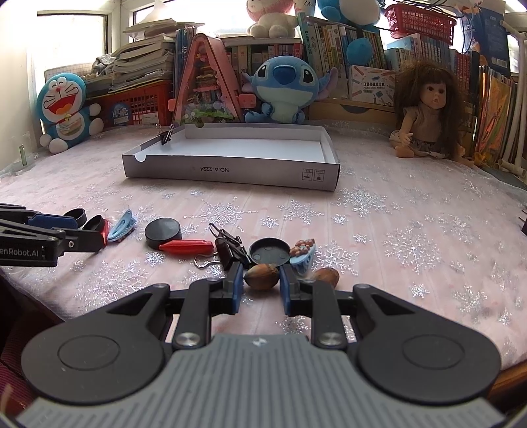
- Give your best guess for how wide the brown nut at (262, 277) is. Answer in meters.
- 0.020 m.
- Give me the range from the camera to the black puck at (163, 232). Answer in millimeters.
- 200 mm.
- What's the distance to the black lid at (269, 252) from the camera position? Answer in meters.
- 0.194 m.
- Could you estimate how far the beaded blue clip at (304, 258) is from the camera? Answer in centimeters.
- 17.5 cm.
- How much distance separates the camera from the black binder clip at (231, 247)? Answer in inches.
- 7.1 in.
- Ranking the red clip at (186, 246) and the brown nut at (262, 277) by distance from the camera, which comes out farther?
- The red clip.
